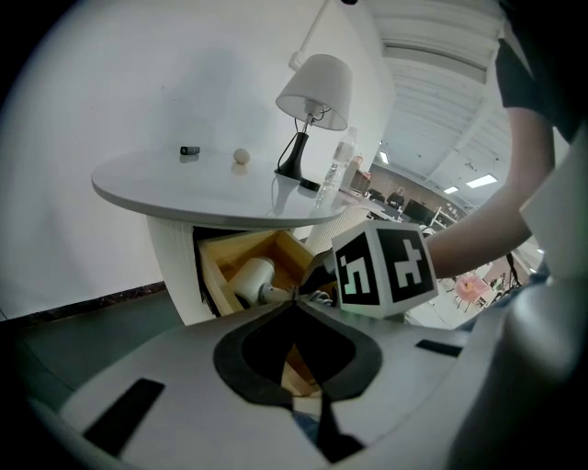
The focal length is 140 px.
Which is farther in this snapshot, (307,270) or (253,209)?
(307,270)

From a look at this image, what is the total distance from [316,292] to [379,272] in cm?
17.4

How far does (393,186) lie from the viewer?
16.160 ft

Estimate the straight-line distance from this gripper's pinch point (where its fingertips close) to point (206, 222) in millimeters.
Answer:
95

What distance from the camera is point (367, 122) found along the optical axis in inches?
47.58

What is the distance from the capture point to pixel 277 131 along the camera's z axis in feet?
2.104

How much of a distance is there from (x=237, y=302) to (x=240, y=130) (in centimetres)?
68.1

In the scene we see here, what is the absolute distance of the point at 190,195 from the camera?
102 mm

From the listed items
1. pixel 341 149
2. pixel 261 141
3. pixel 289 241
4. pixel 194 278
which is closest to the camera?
pixel 194 278

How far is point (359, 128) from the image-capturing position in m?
1.163

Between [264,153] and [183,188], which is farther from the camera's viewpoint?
[264,153]

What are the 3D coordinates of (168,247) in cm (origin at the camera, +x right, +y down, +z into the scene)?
(-22.0, 2.3, 19.9)

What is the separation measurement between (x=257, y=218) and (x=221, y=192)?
61mm

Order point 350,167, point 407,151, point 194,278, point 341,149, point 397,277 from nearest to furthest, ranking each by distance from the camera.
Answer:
1. point 397,277
2. point 194,278
3. point 341,149
4. point 350,167
5. point 407,151

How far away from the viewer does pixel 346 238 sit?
0.390 ft

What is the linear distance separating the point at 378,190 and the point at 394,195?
1.087 metres

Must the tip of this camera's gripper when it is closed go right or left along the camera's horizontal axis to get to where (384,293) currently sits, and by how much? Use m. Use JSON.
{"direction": "right", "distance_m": 0.049}

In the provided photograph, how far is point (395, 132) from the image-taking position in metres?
2.526

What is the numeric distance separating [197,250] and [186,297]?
17.1 cm

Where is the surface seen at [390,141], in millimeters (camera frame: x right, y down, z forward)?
(2893, -2721, 3091)

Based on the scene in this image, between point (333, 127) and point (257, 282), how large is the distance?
1.705 feet

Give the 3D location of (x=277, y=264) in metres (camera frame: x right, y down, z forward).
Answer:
(-0.043, 0.092, 0.408)

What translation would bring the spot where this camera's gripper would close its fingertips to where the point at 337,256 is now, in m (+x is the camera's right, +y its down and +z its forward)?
(0.038, -0.031, 0.024)

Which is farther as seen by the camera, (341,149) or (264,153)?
(264,153)

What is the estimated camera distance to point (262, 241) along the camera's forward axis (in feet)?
1.175

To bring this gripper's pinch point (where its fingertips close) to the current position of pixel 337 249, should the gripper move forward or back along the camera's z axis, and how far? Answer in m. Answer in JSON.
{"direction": "forward", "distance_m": 0.025}

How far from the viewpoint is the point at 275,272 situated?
0.382m
